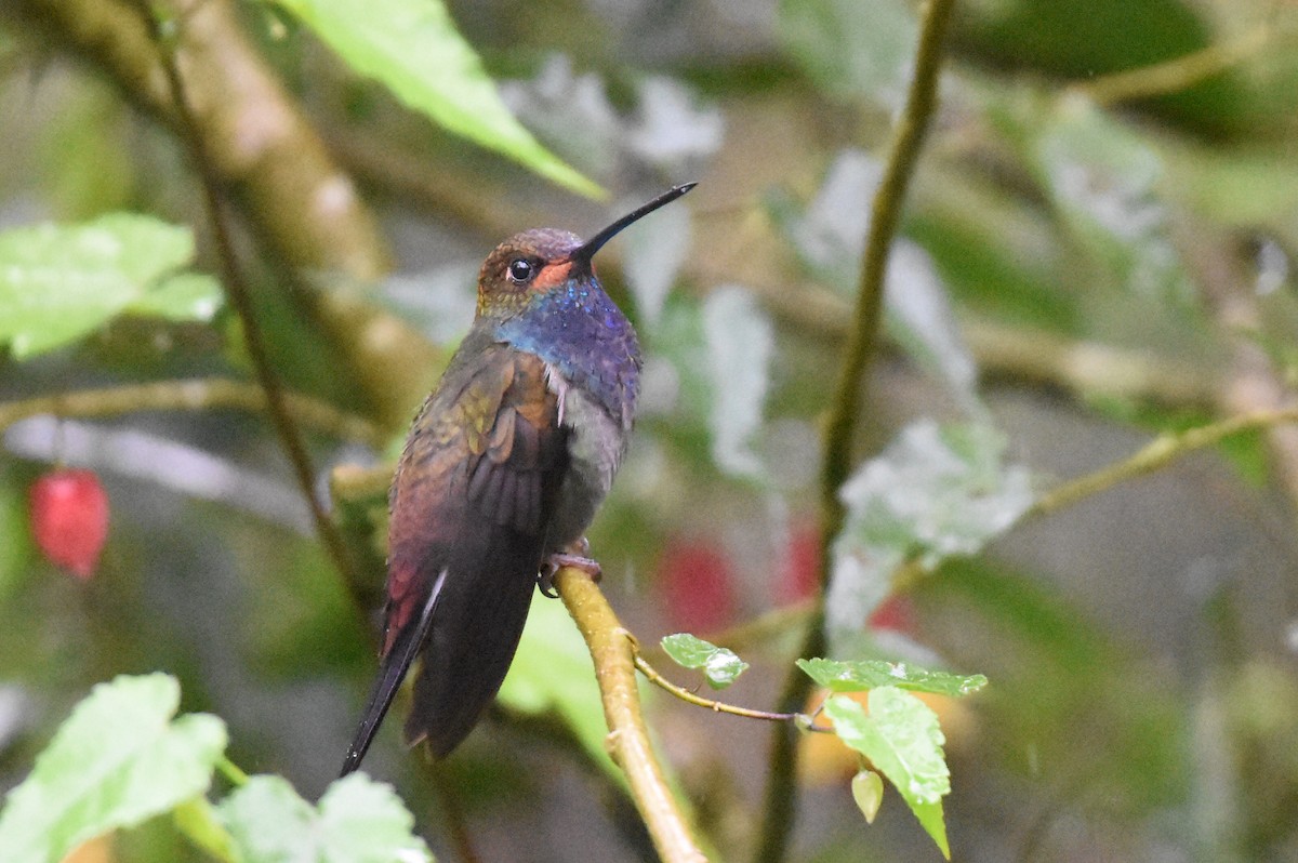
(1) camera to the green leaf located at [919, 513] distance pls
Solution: ~42.9 centimetres.
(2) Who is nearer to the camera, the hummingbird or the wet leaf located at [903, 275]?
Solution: The hummingbird.
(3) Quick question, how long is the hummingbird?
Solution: ~11.8 centimetres.
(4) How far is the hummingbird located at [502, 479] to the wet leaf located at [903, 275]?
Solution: ~16.2 centimetres.
